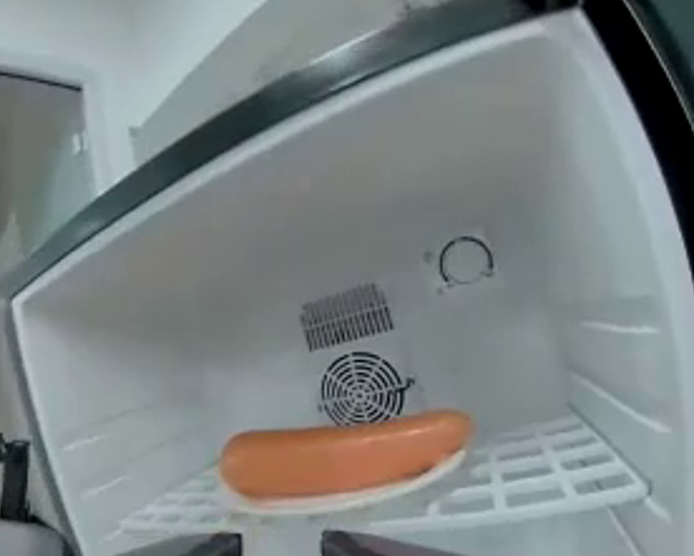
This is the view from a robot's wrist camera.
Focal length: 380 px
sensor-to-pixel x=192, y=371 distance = 39 centimeters
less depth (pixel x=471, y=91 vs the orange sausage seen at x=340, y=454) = Pixel x=471, y=91
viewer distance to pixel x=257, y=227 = 25 centimeters
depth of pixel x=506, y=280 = 32 centimeters
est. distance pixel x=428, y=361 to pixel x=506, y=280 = 10 centimeters
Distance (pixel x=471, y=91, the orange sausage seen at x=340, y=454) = 20 centimeters
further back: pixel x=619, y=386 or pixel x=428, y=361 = Pixel x=428, y=361
